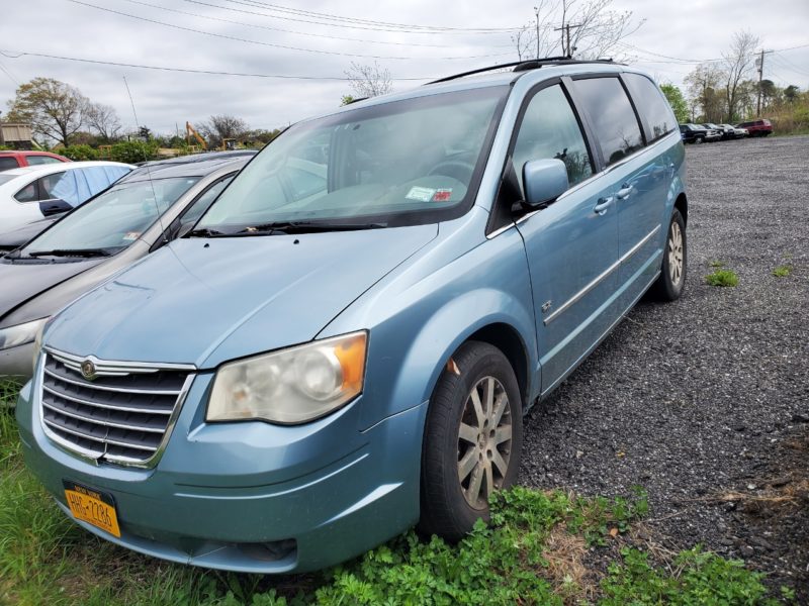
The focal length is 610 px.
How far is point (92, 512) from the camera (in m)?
1.938
